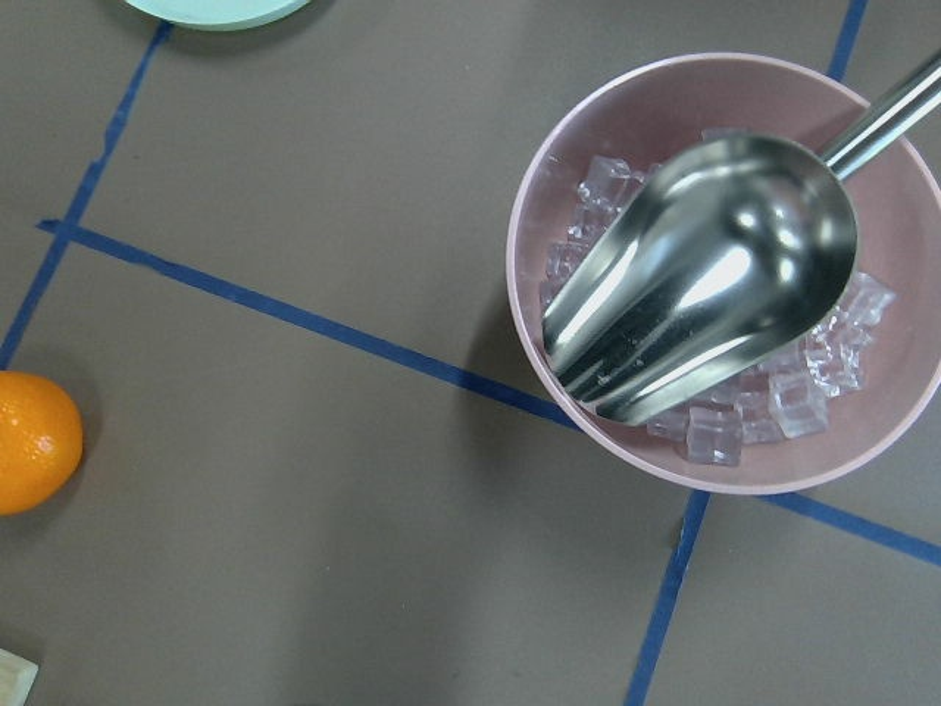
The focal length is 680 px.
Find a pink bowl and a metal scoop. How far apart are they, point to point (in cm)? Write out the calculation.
Pink bowl: at (652, 111), depth ≈ 34.3 cm
Metal scoop: at (730, 253), depth ≈ 31.7 cm
Gap across the image ≈ 8.1 cm
Depth gap = 34.3 − 31.7 = 2.6 cm
Distance = √(gap across the image² + depth gap²) = √(8.1² + 2.6²) = 8.5 cm
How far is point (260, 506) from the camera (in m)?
0.383
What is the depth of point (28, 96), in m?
0.425
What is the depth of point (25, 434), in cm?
34.3
